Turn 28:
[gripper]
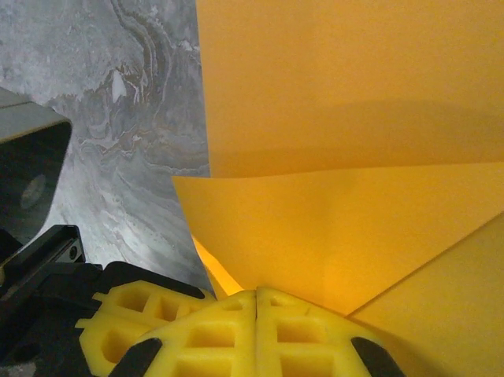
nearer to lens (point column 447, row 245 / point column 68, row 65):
point column 447, row 245
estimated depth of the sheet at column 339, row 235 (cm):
7.9
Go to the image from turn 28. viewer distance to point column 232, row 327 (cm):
7.0
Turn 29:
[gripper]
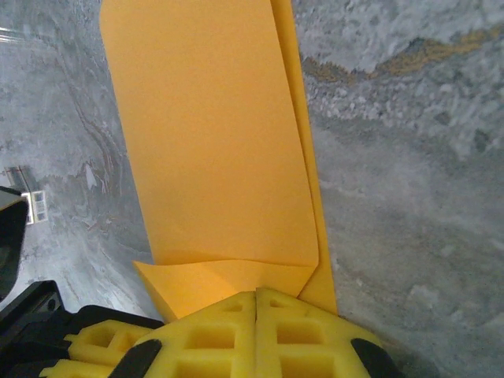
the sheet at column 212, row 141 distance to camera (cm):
10.1
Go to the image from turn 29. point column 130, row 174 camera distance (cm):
15.8
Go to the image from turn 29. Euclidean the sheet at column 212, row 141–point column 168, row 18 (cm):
4.7
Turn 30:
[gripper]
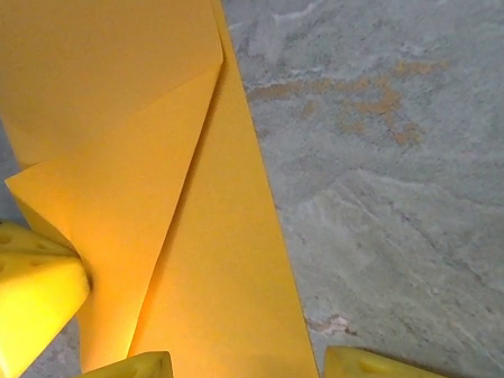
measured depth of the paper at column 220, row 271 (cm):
11.0
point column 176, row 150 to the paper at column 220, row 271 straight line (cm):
3.2
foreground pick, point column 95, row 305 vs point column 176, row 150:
point column 176, row 150
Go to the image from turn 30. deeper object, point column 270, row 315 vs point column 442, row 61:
point column 270, row 315
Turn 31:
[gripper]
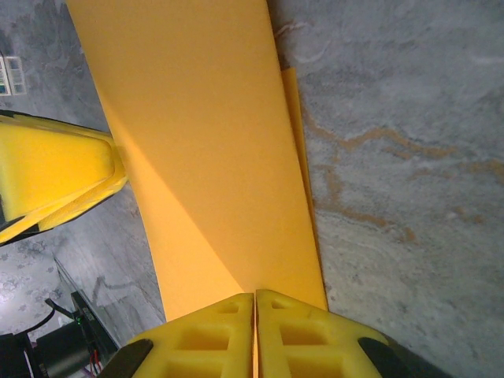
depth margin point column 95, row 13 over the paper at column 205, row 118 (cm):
3.8
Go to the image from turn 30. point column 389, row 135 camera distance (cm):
7.8
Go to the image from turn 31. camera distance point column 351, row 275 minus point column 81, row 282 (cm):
-35.1
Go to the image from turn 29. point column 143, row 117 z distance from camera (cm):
13.5
